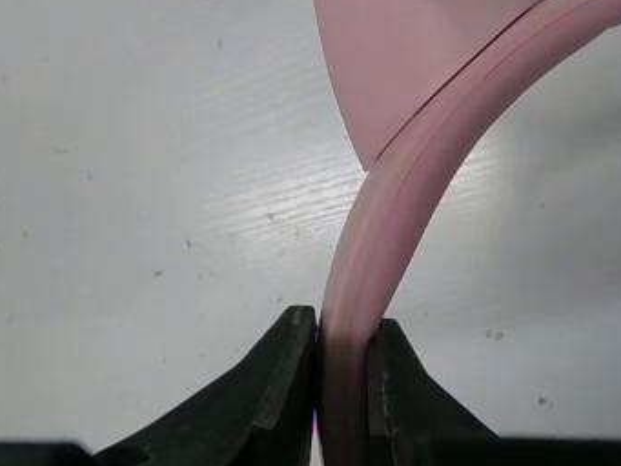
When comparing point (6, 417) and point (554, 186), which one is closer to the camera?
point (554, 186)

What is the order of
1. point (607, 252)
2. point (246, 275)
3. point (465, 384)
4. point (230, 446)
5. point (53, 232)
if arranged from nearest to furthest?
point (230, 446) < point (607, 252) < point (465, 384) < point (246, 275) < point (53, 232)

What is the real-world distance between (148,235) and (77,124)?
7.7 cm

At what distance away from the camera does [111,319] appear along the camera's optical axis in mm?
424

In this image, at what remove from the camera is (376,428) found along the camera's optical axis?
86 millimetres

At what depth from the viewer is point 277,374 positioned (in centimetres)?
10.8

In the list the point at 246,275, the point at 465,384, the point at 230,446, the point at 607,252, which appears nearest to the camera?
the point at 230,446

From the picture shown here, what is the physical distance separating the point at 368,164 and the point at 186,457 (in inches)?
2.95

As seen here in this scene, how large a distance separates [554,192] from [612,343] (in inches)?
3.11

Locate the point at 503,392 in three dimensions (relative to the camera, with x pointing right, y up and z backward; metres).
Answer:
(0.098, -0.081, -0.355)

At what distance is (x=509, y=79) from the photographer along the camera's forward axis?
0.394 ft

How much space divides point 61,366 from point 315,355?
345mm

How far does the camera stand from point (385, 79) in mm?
133

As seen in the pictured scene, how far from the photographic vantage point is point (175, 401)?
0.41 m

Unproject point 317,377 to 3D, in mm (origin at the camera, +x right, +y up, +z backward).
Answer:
(1, -26, -129)

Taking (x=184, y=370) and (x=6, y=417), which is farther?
(x=6, y=417)

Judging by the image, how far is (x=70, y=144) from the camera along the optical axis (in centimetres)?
42.5

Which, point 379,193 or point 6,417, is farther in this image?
point 6,417

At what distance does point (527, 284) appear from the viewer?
1.141 feet

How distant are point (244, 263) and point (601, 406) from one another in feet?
0.66

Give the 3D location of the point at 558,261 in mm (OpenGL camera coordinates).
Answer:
(122, -14, -342)

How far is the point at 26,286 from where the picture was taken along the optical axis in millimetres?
441

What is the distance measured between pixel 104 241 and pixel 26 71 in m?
0.11
